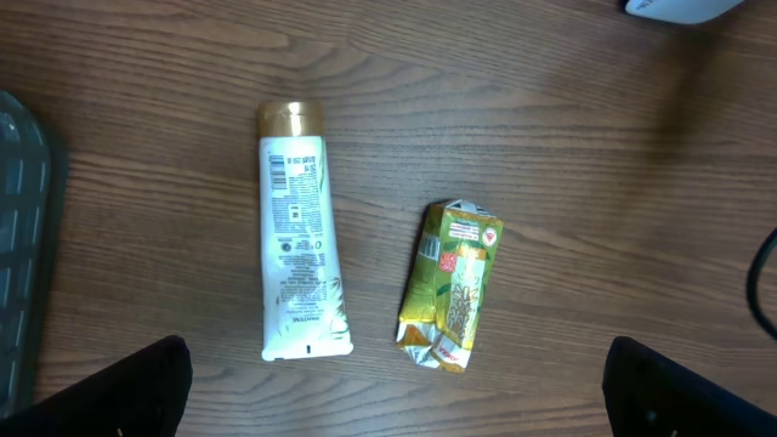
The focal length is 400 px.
**Is the white tube less broad than 100 millimeters? Return a boolean.**
true

**which way does the barcode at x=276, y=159 move in the image to get to the white tube, up or down?**
down

